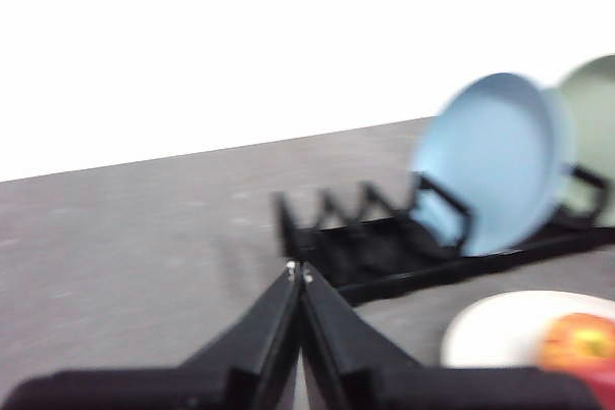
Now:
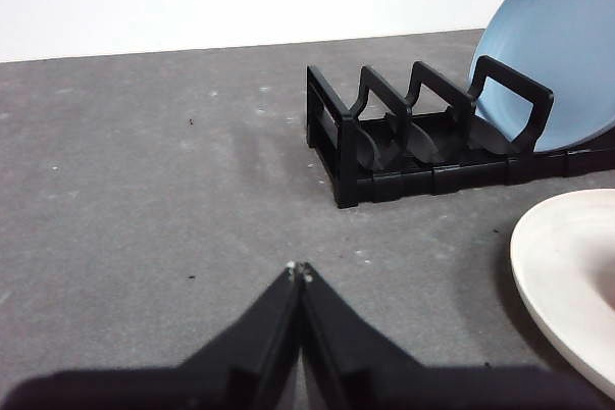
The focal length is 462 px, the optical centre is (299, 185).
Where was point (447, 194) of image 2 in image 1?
[398, 298]
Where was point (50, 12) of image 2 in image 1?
[46, 134]
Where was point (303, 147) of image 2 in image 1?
[276, 256]
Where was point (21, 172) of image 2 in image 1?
[34, 302]
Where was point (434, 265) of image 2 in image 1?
hidden
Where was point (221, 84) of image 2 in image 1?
[203, 193]
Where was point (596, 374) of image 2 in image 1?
out of view
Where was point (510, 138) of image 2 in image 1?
[446, 241]
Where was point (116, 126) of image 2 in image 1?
[113, 246]
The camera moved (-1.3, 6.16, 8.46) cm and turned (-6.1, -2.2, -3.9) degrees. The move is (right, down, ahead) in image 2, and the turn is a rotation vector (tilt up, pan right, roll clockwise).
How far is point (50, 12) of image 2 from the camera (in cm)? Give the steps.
In image 1: (46, 134)
Lens distortion: small
With the camera's turn undone = (46, 134) rotated by (6.1, 2.2, 3.9) degrees = (70, 68)
Shift in y = 68 - 12 = 56 px
Pixels from centre = 68 - 185 = -117 px
Depth = (focal length × move down - pixels from centre × move ahead) / shift = (462 × 6.16 - (-117) × 8.46) / 56 = (2845.92 - (-989.82)) / 56 = 3835.74 / 56 = 68.5 cm
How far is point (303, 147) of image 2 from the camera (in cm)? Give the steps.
In image 1: (276, 256)
Lens distortion: small
With the camera's turn undone = (276, 256) rotated by (6.1, 2.2, 3.9) degrees = (291, 205)
Shift in y = 205 - 147 = 58 px
Pixels from centre = 205 - 185 = 20 px
Depth = (focal length × move down - pixels from centre × move ahead) / shift = (462 × 6.16 - 20 × 8.46) / 58 = (2845.92 - 169.2) / 58 = 2676.72 / 58 = 46.2 cm
